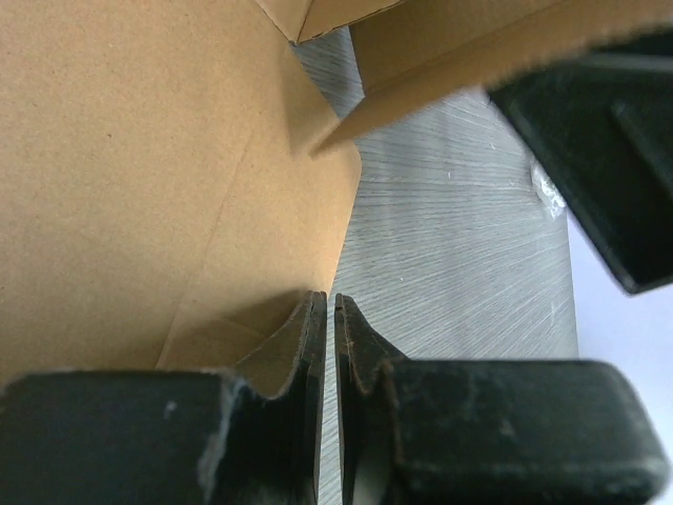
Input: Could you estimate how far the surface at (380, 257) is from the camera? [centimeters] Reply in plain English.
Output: The surface at (380, 257) appears at a camera distance of 19 cm.
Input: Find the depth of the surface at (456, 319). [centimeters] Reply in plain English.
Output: The distance between the lens and the surface at (456, 319) is 26 cm.
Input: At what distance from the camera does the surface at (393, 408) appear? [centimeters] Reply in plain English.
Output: The camera sees the surface at (393, 408) at a depth of 3 cm.
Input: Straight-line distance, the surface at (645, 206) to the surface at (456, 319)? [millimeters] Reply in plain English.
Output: The estimated distance from the surface at (456, 319) to the surface at (645, 206) is 147 mm.
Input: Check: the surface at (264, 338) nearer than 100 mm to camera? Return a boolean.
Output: false
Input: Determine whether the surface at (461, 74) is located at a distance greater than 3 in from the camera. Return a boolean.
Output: true
